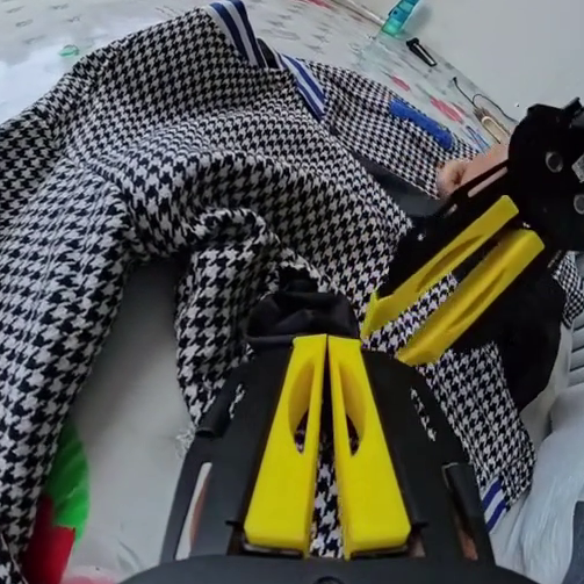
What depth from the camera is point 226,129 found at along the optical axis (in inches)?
11.24

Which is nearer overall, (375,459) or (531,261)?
(375,459)

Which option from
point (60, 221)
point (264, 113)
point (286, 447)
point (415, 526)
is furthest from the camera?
point (264, 113)

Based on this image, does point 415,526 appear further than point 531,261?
No

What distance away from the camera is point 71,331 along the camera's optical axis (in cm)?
15.4

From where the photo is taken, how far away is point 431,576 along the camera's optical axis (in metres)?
0.038

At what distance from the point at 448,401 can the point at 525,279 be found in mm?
147

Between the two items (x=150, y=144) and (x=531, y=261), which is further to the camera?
(x=150, y=144)

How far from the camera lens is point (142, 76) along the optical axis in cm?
28.3

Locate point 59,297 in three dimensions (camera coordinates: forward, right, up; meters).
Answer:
(0.156, -0.126, 0.001)

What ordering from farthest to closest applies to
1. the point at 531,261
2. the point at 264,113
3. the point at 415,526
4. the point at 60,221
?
the point at 264,113 > the point at 60,221 > the point at 531,261 > the point at 415,526

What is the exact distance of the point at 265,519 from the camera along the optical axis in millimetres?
58

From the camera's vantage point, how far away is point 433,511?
2.18 inches

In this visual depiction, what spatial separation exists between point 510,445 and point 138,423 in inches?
12.66

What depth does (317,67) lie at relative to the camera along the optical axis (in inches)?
16.92

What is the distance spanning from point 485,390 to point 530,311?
0.350ft

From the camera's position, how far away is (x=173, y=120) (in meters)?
0.305

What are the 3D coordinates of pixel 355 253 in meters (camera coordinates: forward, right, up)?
(0.272, 0.053, 0.033)

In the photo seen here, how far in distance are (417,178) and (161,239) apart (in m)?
0.344

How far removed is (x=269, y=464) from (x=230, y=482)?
0.034 feet

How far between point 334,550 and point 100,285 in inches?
8.09

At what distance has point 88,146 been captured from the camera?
24.2 cm

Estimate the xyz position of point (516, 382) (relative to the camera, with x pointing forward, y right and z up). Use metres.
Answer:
(0.276, 0.230, -0.088)
